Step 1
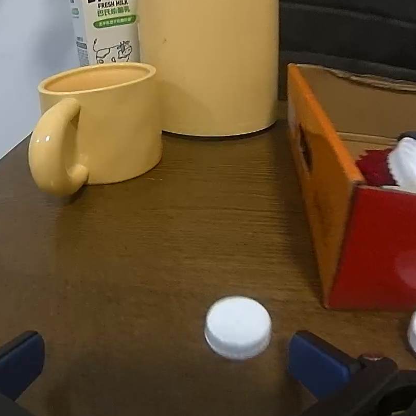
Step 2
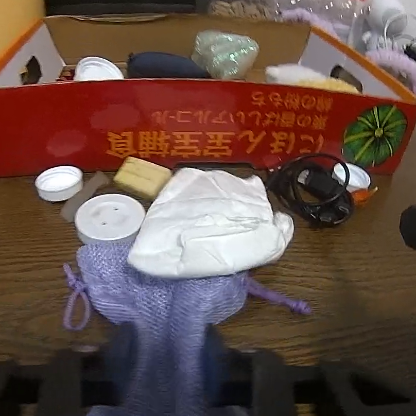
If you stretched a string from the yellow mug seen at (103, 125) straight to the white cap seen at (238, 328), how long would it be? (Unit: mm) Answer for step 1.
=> 172 millimeters or so.
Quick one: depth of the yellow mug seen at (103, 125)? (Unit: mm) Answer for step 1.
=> About 260 millimeters.
